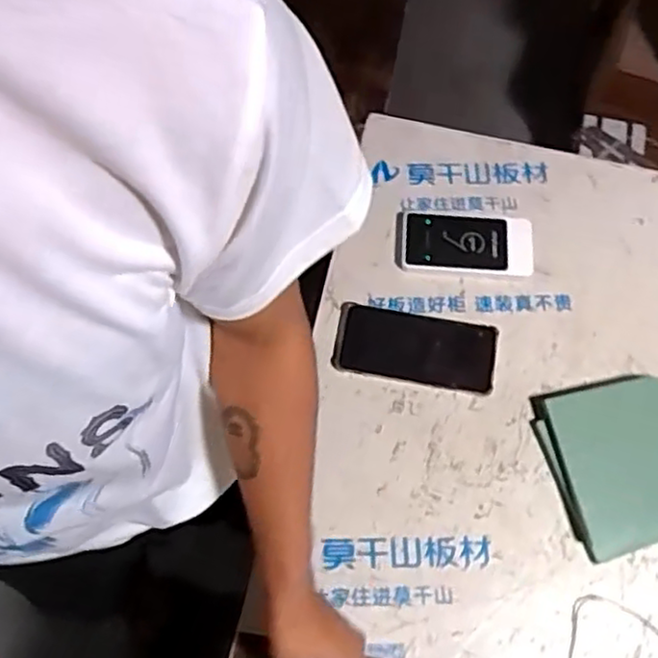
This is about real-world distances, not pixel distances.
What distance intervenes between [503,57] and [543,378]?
121.7 cm

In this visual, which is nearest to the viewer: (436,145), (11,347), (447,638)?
(11,347)

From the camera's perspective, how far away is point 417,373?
28.26 inches

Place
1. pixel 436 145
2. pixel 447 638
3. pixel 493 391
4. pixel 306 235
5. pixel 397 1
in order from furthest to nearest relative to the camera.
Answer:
pixel 397 1 > pixel 436 145 > pixel 493 391 > pixel 447 638 > pixel 306 235

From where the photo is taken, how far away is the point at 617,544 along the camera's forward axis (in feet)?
2.169

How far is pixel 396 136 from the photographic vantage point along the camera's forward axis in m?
0.813

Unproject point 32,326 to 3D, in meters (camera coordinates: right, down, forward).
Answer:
(-0.102, -0.001, 0.237)

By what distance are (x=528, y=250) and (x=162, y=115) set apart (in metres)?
0.605

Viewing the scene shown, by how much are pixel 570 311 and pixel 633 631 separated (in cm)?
32.4

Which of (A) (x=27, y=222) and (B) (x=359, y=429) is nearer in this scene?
(A) (x=27, y=222)

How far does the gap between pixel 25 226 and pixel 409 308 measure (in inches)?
22.22

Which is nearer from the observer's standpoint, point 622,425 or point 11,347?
point 11,347

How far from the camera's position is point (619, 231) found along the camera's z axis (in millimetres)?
787

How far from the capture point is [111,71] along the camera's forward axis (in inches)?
8.07

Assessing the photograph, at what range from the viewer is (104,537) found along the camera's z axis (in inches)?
22.17

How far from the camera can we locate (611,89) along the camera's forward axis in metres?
1.306

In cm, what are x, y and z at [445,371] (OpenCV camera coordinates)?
(12.2, 4.5, 71.6)

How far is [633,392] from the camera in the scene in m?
0.705

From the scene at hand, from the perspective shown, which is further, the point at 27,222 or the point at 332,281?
the point at 332,281

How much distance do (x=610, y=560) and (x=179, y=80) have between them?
625mm

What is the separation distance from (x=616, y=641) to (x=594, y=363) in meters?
0.273

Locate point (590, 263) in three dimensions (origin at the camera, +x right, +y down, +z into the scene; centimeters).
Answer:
(29.5, -7.4, 77.6)

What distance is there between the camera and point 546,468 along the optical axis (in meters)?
0.695
